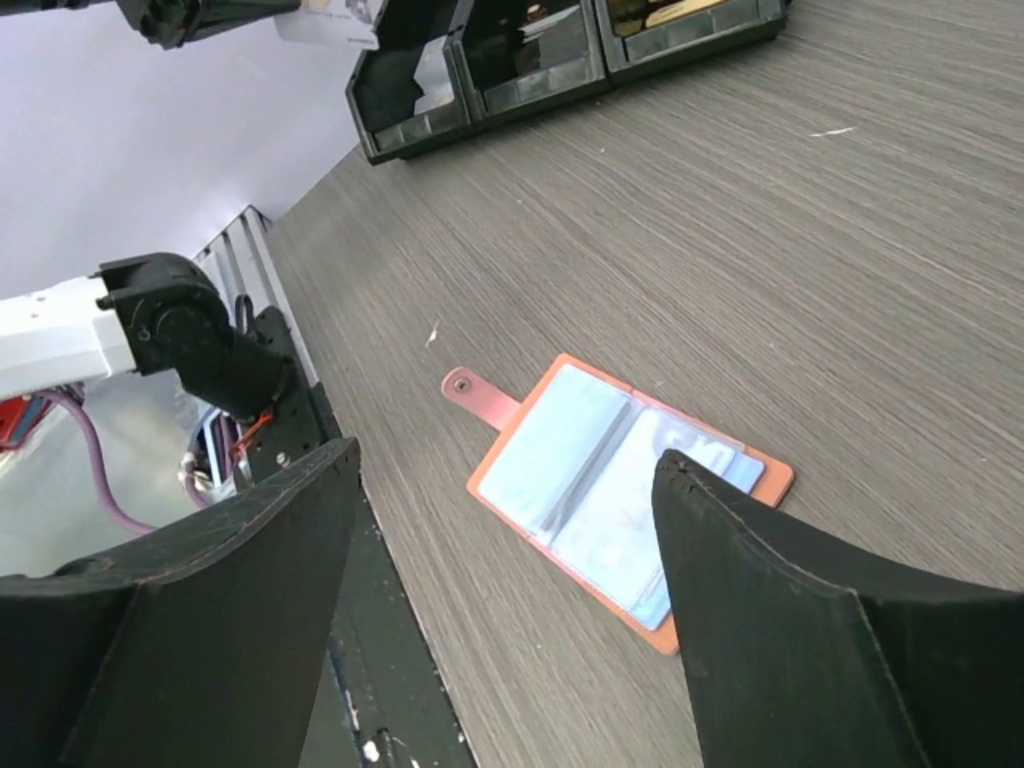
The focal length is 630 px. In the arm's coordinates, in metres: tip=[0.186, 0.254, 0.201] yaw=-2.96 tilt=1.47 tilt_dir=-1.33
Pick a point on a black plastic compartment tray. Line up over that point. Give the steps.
Black plastic compartment tray: pixel (645, 47)
Spot straight below the gripper: (706, 619)
Error right in the image ≈ 0.031 m, ignoring height (the point only appears left of the landing spot because of the viewpoint)
Error up in the image ≈ 0.369 m
Image right, in the arm's axes = (cos(yaw), sin(yaw)) = (cos(-2.96), sin(-2.96)) = (-0.984, -0.181)
Image up, in the arm's axes = (-sin(yaw), cos(yaw)) = (0.181, -0.984)
Move = error right · image right + error up · image up = 0.031 · (-0.984, -0.181) + 0.369 · (0.181, -0.984) = (0.036, -0.369) m
New position = tip + move = (0.186, 0.254) + (0.036, -0.369) = (0.222, -0.115) m
Distance to move = √(0.036² + (-0.369)²) = 0.371 m
Lined up already (within 0.02 m)? 0.371 ≥ 0.02, so no
